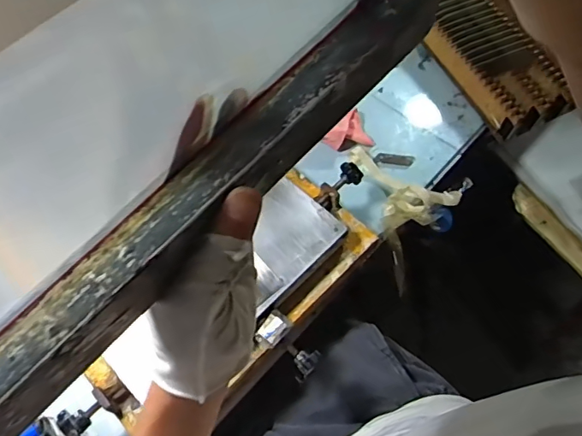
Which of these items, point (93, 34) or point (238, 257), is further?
point (93, 34)

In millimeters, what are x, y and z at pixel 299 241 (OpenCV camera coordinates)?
(12, 31, 656)

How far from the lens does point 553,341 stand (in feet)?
5.14

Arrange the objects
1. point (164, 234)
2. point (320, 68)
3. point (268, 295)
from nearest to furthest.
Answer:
1. point (164, 234)
2. point (320, 68)
3. point (268, 295)

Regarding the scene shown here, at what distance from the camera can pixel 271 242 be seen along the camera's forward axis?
2.150 ft

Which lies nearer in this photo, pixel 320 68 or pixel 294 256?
pixel 320 68

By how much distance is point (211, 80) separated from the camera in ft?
3.04

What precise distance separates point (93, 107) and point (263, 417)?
551 mm

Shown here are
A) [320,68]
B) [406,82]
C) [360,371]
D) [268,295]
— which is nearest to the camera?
[320,68]

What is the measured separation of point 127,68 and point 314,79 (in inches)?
25.92

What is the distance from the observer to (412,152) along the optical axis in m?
0.83

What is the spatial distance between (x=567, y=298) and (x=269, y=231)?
118.8 centimetres

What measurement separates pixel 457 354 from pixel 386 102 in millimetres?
694

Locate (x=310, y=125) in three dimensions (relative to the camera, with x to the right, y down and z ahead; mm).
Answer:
(10, -49, 261)

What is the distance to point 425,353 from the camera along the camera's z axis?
1.26 meters

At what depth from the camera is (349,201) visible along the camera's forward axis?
0.80 m

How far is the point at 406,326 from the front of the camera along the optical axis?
4.189ft

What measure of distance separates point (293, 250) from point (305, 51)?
0.41 meters

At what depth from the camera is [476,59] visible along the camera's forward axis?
2.695 feet

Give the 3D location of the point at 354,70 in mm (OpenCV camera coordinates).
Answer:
(33, -76, 255)

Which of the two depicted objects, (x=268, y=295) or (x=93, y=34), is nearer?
(x=268, y=295)

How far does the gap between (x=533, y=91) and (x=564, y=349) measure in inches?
41.90

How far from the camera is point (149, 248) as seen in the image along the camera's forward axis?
0.22 meters
